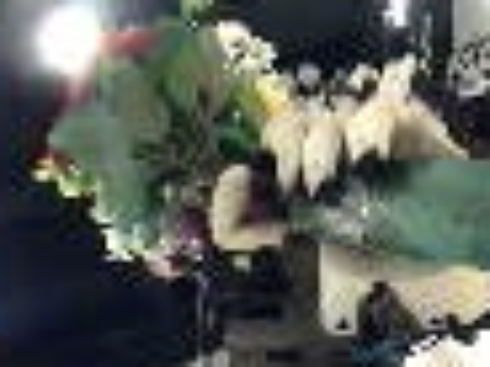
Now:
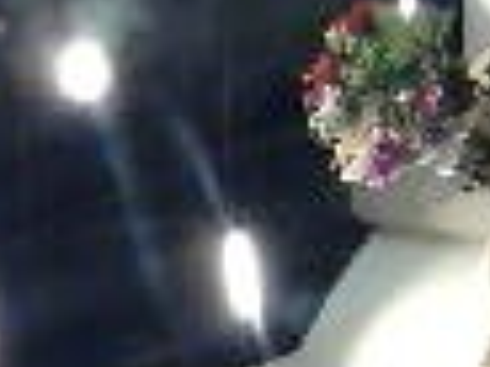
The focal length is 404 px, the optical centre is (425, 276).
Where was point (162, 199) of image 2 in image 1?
hidden
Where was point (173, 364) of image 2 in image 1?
[146, 342]
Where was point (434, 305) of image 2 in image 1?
hidden
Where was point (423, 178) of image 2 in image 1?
hidden
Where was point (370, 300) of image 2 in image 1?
hidden
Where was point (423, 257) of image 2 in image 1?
hidden
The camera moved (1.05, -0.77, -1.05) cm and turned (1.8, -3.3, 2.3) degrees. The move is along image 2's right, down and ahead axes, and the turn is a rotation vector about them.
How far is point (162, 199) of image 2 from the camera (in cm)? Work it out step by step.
Match in image 1: hidden, so can't triangulate
Depth by eye ≈ 229.1 cm
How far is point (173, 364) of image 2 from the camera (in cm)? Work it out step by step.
Match in image 1: (146, 342)
Lens distortion: too large to triangulate
Depth by eye ≈ 253.5 cm
